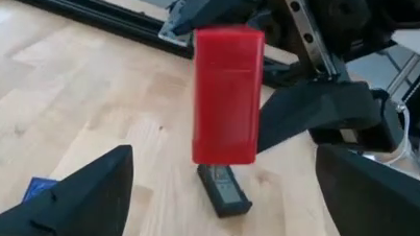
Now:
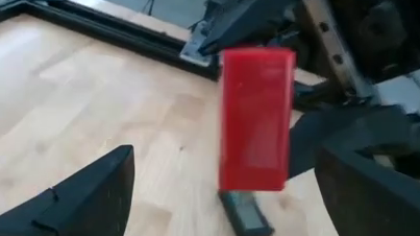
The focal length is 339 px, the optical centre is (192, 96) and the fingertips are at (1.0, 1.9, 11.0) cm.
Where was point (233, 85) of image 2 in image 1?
[205, 65]
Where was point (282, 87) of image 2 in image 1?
[253, 67]
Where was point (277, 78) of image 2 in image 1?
[248, 59]
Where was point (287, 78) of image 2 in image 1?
[257, 59]
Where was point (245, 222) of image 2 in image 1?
[224, 197]
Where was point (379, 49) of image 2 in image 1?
[346, 28]
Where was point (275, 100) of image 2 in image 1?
[246, 80]
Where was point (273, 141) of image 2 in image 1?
[245, 119]
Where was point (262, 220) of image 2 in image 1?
[240, 195]
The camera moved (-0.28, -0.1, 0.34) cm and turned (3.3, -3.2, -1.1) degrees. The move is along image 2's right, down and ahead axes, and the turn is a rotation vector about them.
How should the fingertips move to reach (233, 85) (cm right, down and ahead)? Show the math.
Same point in image 1: (205, 65)
Lens distortion: small
Without the rotation = (205, 65) rotated by (-3.3, 3.2, 1.1) degrees = (224, 85)
Parallax in x = 224 − 233 = -9 px, too small to triangulate
Depth by eye ≈ 13.1 cm
Right of the camera = (x − centre x) × depth / focal length = (233 − 192) × 13.1 / 339 = 1.6 cm
Down from the camera = (y − centre y) × depth / focal length = (85 − 96) × 13.1 / 339 = -0.4 cm
Offset = (right, down, depth) − fingertips = (1.6, -0.4, 13.1) − (1.0, 1.9, 11.0) = (0.6, -2.3, 2.1) cm
Between the fingers? no
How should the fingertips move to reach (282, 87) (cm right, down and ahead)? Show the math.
Same point in image 1: (253, 67)
Lens distortion: small
Without the rotation = (253, 67) rotated by (-3.3, 3.2, 1.1) degrees = (273, 88)
Parallax in x = 273 − 282 = -9 px, too small to triangulate
Depth by eye ≈ 13.0 cm
Right of the camera = (x − centre x) × depth / focal length = (282 − 192) × 13.0 / 339 = 3.5 cm
Down from the camera = (y − centre y) × depth / focal length = (87 − 96) × 13.0 / 339 = -0.3 cm
Offset = (right, down, depth) − fingertips = (3.5, -0.3, 13.0) − (1.0, 1.9, 11.0) = (2.5, -2.2, 2.0) cm
Between the fingers? no
